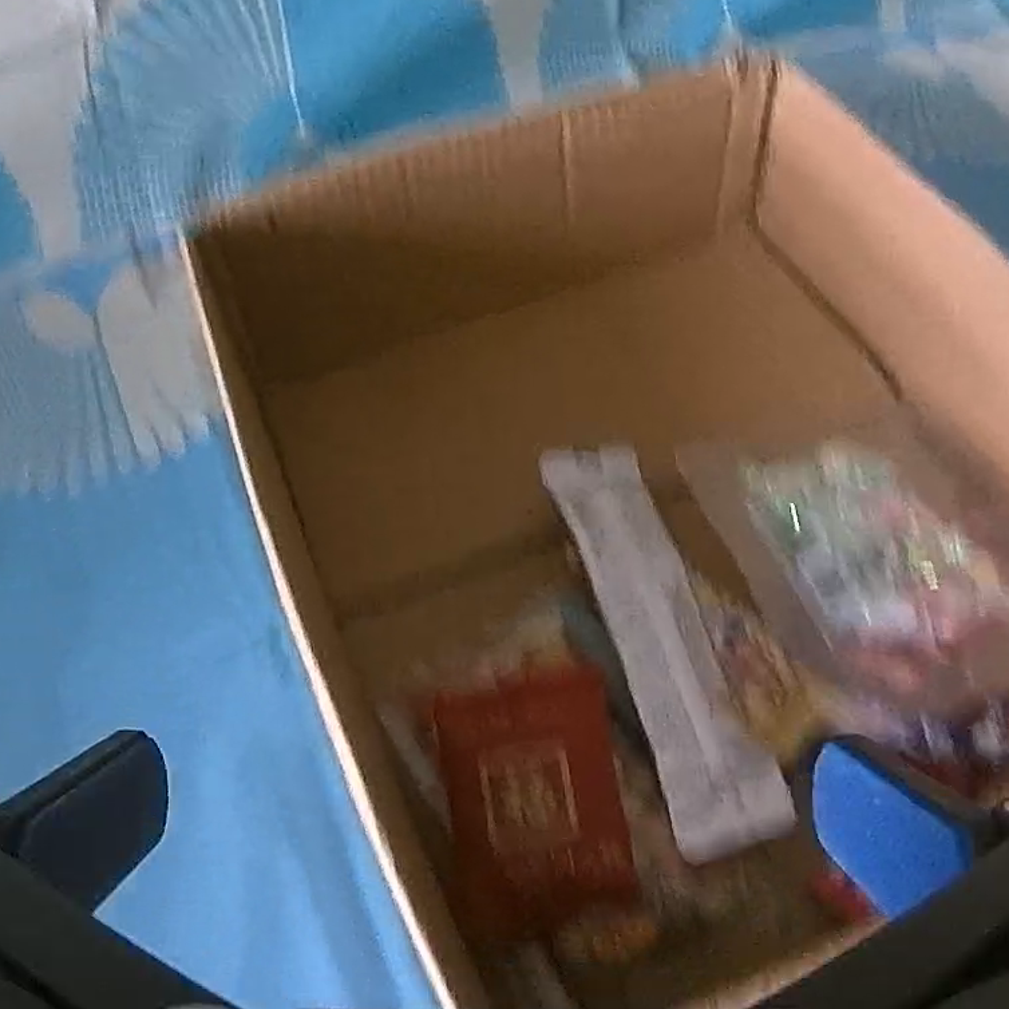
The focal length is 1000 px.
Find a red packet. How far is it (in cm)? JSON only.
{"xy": [541, 843], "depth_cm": 31.2}
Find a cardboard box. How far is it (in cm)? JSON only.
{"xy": [691, 257], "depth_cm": 49.7}
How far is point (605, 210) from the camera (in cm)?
46.4
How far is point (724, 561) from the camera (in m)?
0.391
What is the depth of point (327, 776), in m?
0.386
